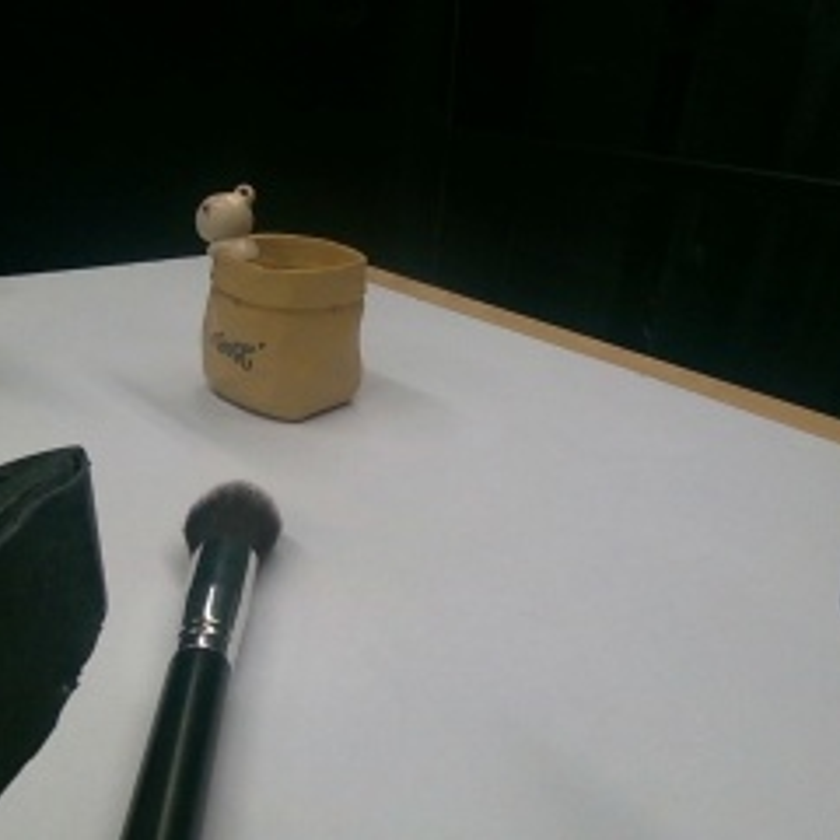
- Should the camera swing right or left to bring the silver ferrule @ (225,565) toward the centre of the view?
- left
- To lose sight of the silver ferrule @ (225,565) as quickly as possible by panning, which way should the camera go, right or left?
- right
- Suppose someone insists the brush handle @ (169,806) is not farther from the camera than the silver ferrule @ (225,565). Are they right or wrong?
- right
